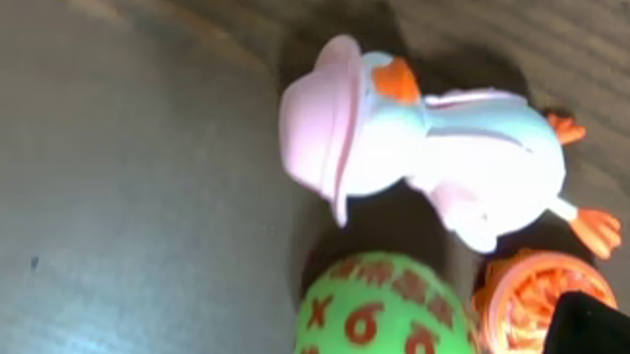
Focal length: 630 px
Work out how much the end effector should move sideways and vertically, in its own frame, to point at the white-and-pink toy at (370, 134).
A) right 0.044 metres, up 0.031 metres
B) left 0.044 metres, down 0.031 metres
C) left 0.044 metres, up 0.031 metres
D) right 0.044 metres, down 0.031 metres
D
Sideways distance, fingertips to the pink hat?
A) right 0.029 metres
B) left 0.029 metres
A
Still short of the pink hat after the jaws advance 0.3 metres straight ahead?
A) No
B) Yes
A
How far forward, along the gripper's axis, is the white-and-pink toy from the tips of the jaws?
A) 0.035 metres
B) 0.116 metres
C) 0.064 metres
B
